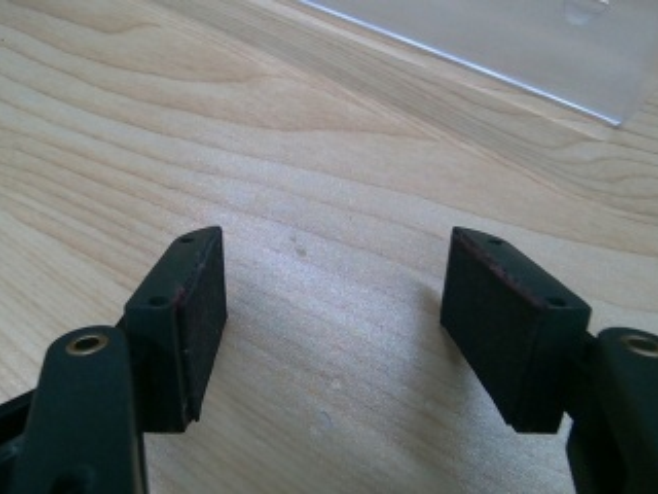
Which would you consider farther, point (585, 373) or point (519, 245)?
point (519, 245)

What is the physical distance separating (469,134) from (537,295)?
3.49 inches

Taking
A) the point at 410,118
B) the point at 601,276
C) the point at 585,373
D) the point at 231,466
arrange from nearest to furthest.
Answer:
the point at 585,373 → the point at 231,466 → the point at 601,276 → the point at 410,118

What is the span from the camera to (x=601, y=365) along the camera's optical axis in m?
0.066

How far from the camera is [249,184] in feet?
0.438

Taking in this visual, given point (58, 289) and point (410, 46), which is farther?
point (410, 46)

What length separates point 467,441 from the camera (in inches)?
4.04

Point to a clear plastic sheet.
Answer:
(525, 42)

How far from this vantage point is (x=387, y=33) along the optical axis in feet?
0.557

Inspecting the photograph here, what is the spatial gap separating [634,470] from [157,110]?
0.490 ft

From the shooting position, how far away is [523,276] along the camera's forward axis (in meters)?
0.077

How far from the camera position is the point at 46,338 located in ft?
0.353

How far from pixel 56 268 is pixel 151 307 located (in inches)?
2.79

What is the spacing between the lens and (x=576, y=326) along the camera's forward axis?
7.0 cm

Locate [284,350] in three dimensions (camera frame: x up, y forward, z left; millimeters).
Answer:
(-26, 110, 11)

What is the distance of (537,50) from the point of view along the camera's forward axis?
0.516ft

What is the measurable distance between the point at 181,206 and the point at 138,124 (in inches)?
1.47

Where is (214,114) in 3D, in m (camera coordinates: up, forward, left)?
(0.044, 0.146, 0.038)
